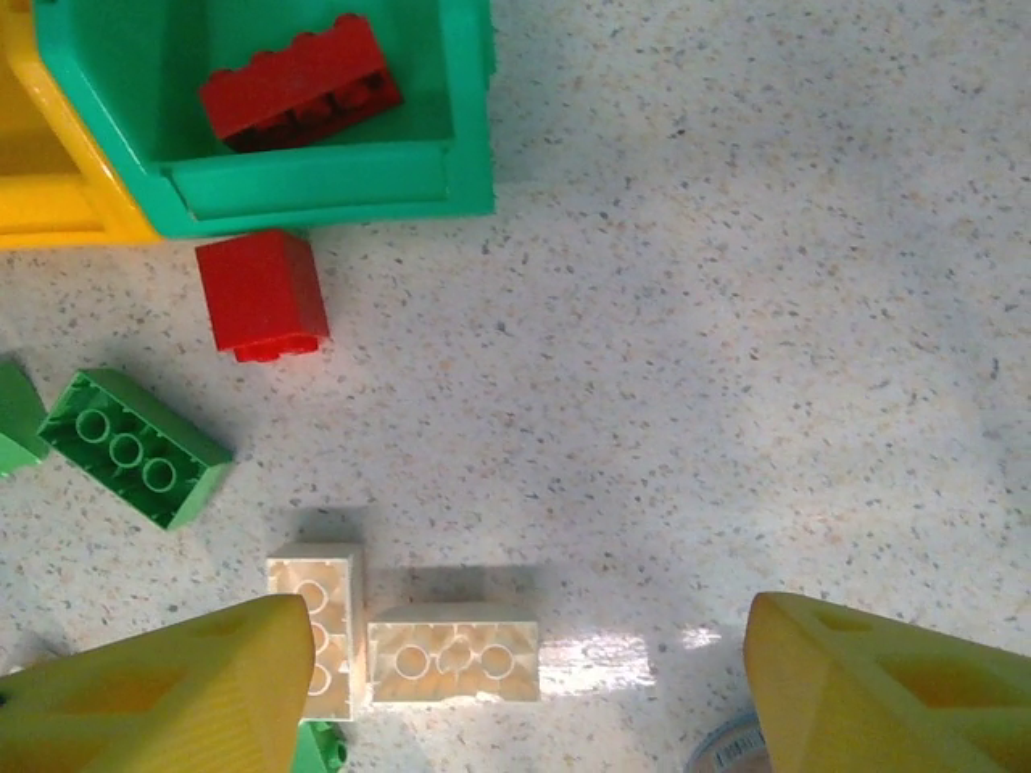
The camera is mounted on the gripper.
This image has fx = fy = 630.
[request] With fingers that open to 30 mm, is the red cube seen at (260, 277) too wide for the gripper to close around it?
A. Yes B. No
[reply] A
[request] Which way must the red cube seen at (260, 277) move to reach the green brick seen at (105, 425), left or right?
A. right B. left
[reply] B
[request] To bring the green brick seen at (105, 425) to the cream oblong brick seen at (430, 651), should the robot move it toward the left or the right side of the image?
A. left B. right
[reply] B
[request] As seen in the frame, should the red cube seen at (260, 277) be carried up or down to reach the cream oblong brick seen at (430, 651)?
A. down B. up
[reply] A
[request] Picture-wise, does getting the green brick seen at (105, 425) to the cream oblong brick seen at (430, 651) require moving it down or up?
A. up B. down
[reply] B
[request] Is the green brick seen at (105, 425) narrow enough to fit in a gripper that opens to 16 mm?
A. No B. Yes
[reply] A
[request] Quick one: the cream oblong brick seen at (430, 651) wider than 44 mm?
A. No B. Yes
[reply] A
